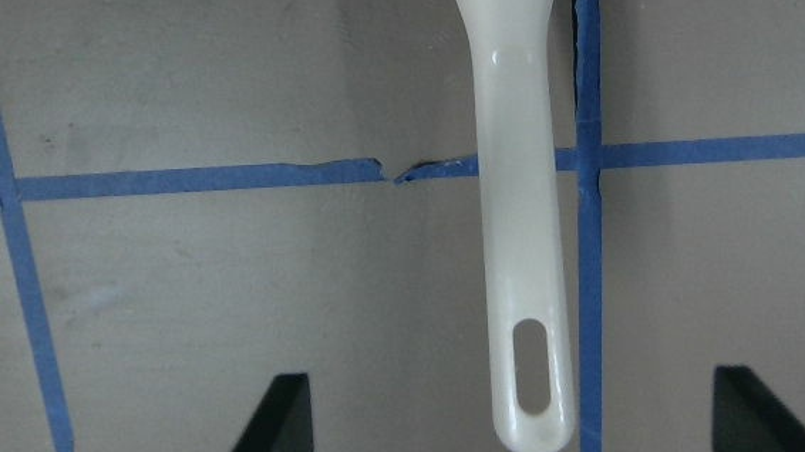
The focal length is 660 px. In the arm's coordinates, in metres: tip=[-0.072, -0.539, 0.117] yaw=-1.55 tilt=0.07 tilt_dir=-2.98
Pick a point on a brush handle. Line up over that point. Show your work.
Brush handle: at (515, 159)
Where the gripper would land: (499, 329)
Gap right in the picture ≈ 0.006 m
Gap up in the picture ≈ 0.048 m
Picture right, in the arm's axes = (cos(yaw), sin(yaw)) = (cos(-1.55), sin(-1.55)) = (0.021, -1.000)
Picture up, in the arm's axes = (-sin(yaw), cos(yaw)) = (1.000, 0.021)
Move = gap right × picture right + gap up × picture up = 0.006 × (0.021, -1.000) + 0.048 × (1.000, 0.021) = (0.048, -0.005) m
Goal = tip + move = (-0.072, -0.539) + (0.048, -0.005) = (-0.024, -0.544) m
Distance to move = √(0.048² + (-0.005)²) = 0.048 m
Lined up to begin with (within 0.02 m)? 0.048 ≥ 0.02, so no
